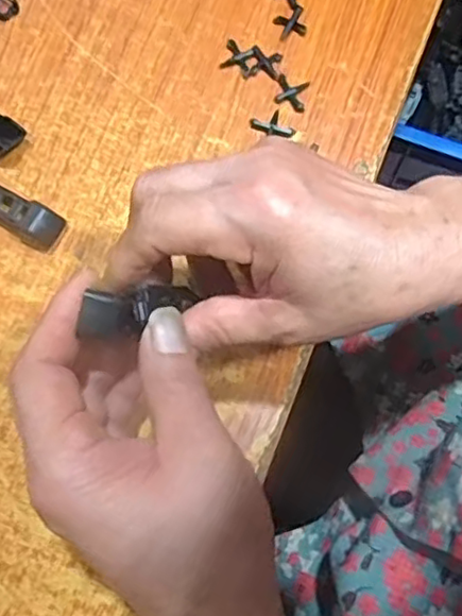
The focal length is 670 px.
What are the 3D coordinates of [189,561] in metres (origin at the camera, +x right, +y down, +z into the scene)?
(-0.013, 0.082, 0.215)

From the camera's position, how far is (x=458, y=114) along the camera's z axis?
80.4 centimetres

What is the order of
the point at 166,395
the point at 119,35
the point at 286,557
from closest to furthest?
the point at 166,395, the point at 119,35, the point at 286,557

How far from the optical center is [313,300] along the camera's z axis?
247 millimetres

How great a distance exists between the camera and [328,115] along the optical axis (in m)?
0.367

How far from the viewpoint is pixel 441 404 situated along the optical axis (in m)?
0.382

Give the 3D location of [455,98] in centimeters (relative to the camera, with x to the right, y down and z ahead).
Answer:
(27.1, -25.3, 80.7)

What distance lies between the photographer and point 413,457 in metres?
0.369

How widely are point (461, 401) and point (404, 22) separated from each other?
217 millimetres

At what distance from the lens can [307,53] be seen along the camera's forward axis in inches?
14.78

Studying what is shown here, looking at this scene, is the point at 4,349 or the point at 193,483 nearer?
the point at 193,483

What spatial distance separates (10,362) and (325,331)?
0.173 m

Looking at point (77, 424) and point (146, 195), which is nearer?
point (77, 424)

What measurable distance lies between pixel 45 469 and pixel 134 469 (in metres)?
0.029

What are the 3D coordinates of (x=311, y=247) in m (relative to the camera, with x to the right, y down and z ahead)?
(0.029, -0.021, 0.236)

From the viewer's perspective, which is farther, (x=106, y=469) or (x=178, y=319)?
(x=178, y=319)

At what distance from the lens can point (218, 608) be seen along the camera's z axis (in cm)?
21.6

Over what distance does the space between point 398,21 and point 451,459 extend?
0.243m

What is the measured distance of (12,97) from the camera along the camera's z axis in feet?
1.249

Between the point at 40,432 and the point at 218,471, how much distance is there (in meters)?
0.061

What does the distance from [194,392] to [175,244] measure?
0.054 m

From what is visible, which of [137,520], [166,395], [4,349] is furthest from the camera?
[4,349]

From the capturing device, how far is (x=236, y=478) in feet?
0.756
